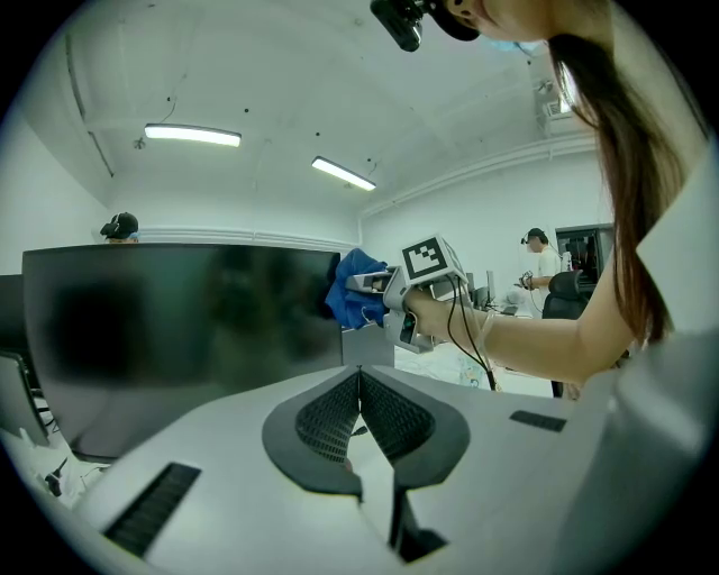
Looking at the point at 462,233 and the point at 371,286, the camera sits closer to the point at 371,286.
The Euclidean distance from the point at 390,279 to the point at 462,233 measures 2.99 metres.
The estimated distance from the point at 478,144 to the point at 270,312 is 3.68 metres.
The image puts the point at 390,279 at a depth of 0.26 metres.
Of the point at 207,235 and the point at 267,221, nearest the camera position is the point at 207,235.
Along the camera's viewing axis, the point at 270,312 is 0.25 metres out.
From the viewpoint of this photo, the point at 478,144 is 2.01 metres away.
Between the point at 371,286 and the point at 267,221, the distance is 3.28 metres.
